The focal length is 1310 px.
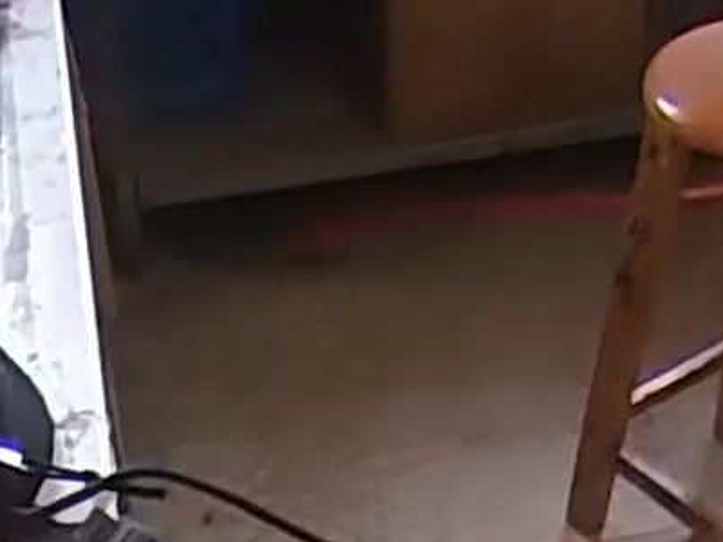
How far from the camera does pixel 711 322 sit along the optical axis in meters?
1.604

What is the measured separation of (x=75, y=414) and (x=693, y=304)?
3.514 ft

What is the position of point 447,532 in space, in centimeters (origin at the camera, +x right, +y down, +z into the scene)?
(10.9, 33.4, 169.6)

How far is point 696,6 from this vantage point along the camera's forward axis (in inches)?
89.10

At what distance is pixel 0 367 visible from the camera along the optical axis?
2.153ft

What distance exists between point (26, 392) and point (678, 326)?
1.075m

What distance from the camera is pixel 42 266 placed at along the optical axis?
753mm

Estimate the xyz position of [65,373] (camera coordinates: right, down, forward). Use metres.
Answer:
(-0.155, 0.054, 0.681)

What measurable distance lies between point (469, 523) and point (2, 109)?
98.2cm

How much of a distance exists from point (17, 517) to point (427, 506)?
116.5 cm

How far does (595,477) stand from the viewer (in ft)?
5.138

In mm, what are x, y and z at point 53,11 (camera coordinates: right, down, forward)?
(-252, -212, 1059)

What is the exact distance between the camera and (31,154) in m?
0.872

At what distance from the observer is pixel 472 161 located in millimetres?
2153

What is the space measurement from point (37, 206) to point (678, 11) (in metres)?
1.660

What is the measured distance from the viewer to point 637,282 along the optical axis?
1356 millimetres

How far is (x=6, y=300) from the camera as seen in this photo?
733 millimetres
